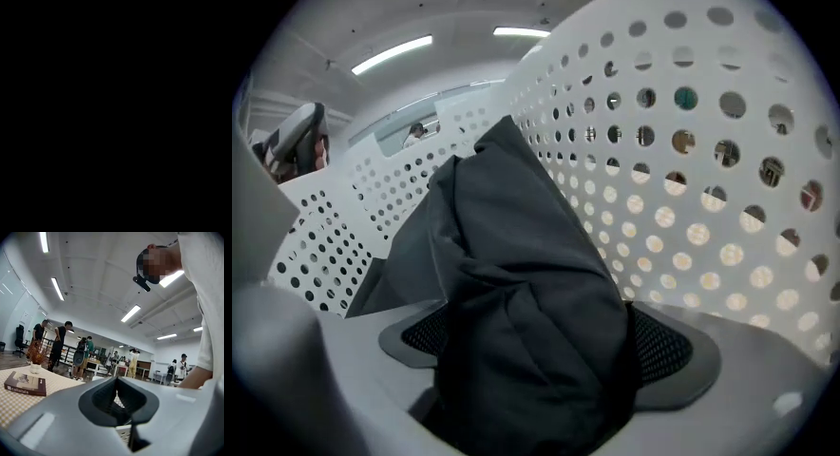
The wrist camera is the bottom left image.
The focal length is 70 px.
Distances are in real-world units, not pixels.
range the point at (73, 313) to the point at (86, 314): 0.76 metres.
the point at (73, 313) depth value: 3.40 metres.
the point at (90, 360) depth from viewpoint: 2.44 metres.
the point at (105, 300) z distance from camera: 3.02 metres.
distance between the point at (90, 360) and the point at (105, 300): 2.99 metres.
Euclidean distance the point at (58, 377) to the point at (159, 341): 5.93 metres.
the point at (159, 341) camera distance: 4.57 metres.
